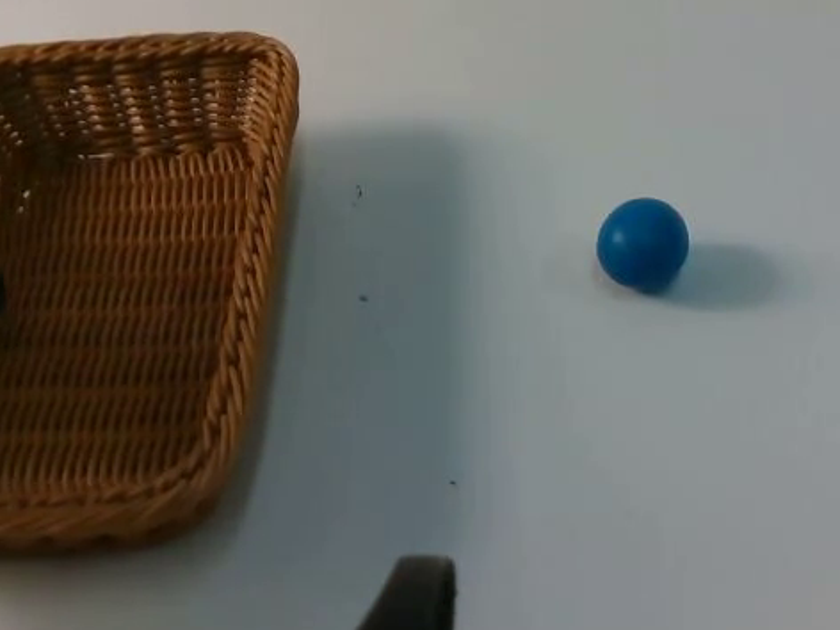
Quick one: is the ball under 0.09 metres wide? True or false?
true

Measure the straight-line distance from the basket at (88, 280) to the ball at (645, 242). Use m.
Estimated: 0.269 metres.

